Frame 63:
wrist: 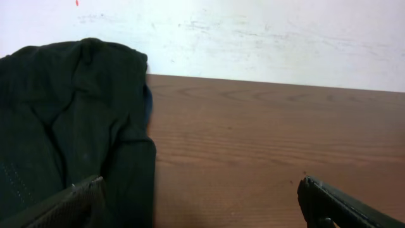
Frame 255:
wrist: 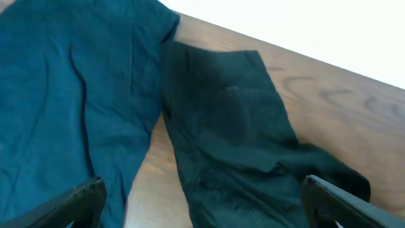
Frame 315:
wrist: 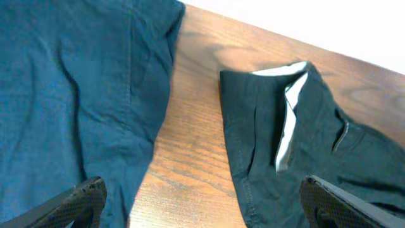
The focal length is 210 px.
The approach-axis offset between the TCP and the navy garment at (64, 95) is 160mm.
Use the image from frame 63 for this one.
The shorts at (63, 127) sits 261mm from the gripper's fingertips.
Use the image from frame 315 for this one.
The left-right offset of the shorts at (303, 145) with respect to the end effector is 185mm to the right.
